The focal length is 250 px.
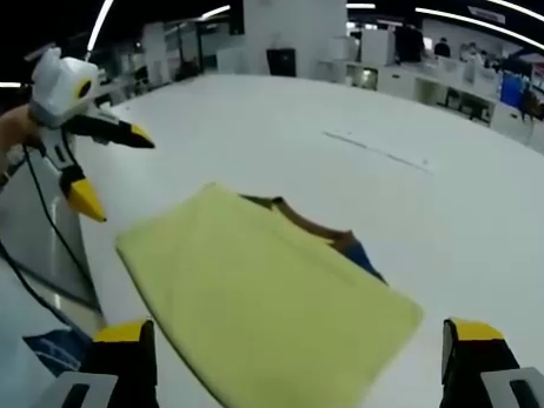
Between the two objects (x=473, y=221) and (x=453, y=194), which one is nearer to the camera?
(x=473, y=221)

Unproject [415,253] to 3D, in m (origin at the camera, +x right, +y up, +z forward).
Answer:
(0.176, -0.061, 0.269)

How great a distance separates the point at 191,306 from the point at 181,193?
0.772ft

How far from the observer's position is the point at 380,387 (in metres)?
0.153

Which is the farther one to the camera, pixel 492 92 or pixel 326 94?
pixel 492 92

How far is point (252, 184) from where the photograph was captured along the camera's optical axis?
0.425 metres

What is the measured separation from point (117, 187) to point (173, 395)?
449 millimetres

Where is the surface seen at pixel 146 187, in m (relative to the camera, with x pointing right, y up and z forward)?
(-0.252, 0.035, 0.456)

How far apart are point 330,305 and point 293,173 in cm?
26.6

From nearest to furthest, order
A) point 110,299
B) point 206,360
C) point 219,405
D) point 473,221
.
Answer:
point 219,405, point 206,360, point 110,299, point 473,221

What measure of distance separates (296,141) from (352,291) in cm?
39.5

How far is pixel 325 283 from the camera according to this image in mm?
248

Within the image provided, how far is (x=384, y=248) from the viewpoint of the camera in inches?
11.11

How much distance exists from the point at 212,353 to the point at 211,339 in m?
0.015

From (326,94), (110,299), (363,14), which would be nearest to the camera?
(110,299)

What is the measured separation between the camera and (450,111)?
10.220 ft

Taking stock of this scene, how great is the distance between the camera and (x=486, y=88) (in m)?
1.400

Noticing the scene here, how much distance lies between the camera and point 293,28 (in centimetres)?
244.8

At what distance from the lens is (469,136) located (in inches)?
22.81

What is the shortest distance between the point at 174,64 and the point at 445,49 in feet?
19.929

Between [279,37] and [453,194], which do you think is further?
[279,37]

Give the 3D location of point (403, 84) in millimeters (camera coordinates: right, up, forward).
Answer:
(1185, 1143, 1898)

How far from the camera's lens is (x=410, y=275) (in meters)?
0.244
